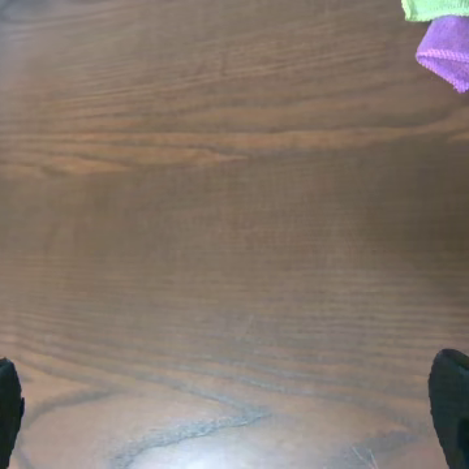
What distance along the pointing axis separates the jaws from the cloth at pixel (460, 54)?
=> 8.9 in
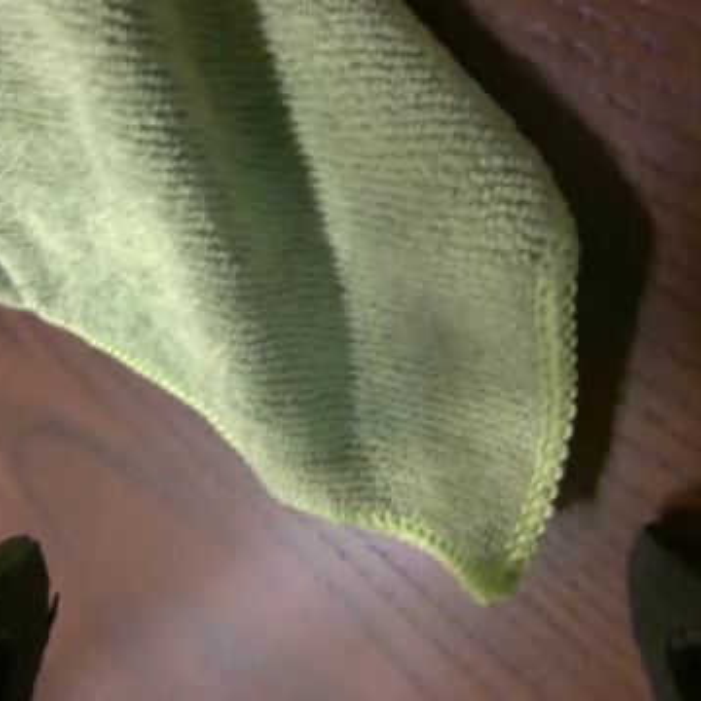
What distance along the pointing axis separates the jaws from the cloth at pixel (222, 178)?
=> 1.1 in
